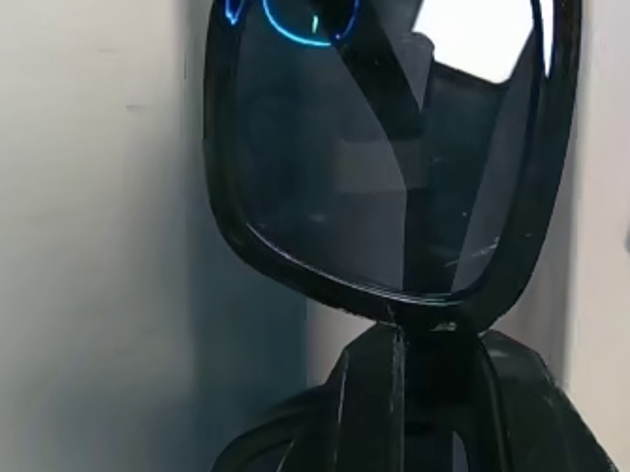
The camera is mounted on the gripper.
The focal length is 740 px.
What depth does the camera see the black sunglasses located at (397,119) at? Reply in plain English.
Depth: 4.5 in.
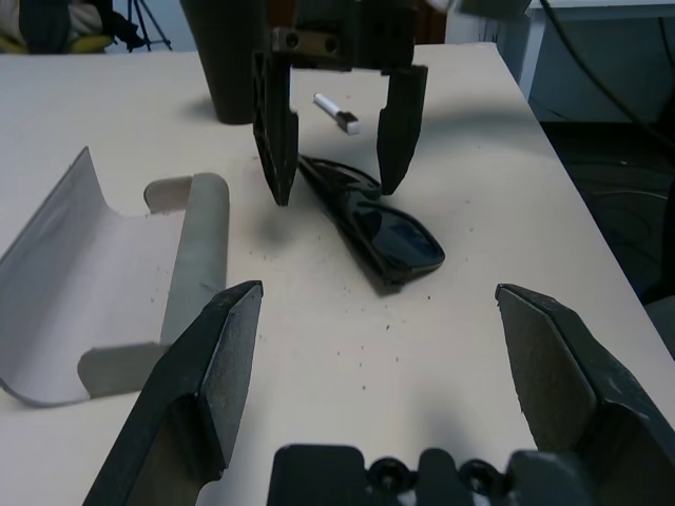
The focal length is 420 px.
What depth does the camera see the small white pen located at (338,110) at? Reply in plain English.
Depth: 16.5 in.
